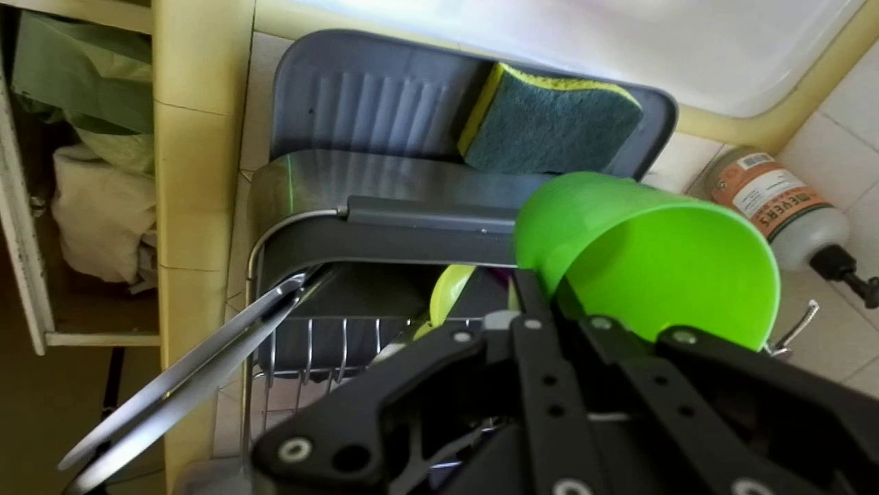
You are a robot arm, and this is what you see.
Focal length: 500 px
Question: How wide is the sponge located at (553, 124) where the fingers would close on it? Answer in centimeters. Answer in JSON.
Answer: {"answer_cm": 6.9}

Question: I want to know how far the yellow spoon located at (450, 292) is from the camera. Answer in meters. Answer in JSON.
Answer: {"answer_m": 0.304}

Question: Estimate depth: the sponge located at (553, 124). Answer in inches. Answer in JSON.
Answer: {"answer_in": 13.6}

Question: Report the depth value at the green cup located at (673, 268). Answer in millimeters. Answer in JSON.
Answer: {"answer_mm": 192}

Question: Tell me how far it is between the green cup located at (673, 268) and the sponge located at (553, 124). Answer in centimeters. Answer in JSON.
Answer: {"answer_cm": 17.9}

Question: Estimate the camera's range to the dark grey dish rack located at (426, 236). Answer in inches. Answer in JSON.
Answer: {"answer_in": 11.7}

